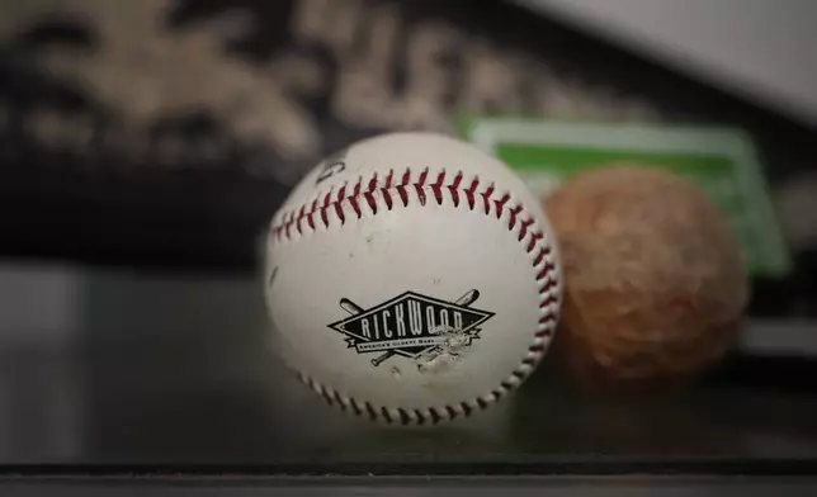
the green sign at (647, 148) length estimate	0.11 meters
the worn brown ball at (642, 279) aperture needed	0.06 meters
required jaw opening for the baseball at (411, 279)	0.07 meters
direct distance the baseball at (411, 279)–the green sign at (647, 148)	0.19 meters
